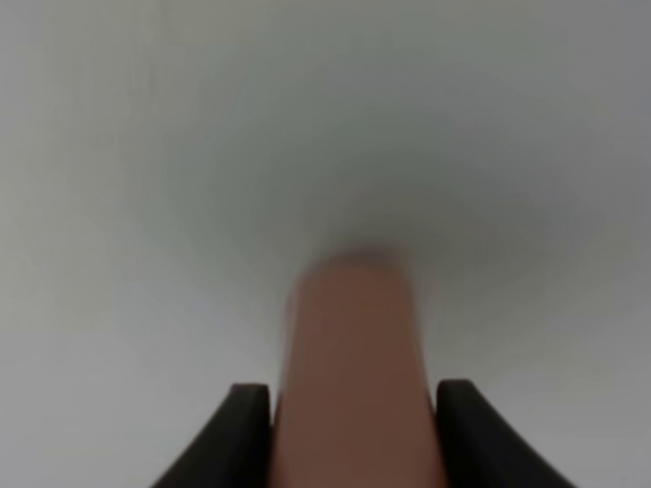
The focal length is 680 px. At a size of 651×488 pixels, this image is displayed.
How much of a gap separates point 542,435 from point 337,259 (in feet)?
0.220

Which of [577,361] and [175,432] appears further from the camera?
[577,361]

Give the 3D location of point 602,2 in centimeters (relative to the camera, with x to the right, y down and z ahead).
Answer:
(5.6, -4.9, 13.9)

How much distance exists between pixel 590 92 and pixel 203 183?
0.086 meters

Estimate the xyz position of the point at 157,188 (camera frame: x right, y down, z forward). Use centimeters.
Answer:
(-3.8, -1.2, 15.2)

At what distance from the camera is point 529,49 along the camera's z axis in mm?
142

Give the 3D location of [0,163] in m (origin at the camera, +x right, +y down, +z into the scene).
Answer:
(-0.071, -0.018, 0.151)

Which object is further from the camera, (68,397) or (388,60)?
(68,397)

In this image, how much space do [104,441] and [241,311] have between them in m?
0.050

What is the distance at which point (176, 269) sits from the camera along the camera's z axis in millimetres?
158

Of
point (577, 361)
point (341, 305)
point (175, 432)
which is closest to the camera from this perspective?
point (175, 432)

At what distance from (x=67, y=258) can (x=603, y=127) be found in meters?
0.123

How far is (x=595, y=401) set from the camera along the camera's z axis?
0.167 meters

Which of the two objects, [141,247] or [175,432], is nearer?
[175,432]

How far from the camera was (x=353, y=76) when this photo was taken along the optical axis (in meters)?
0.144

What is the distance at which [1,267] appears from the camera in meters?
0.158

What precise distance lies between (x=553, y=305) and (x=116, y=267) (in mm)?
102

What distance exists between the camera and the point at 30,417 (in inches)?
6.72

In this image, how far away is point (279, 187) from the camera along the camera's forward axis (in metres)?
0.152

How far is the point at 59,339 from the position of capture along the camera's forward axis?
16.4 cm

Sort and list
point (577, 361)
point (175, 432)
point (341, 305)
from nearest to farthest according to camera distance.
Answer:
point (175, 432) → point (341, 305) → point (577, 361)

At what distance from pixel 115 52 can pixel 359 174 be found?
57mm

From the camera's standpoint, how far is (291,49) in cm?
14.2
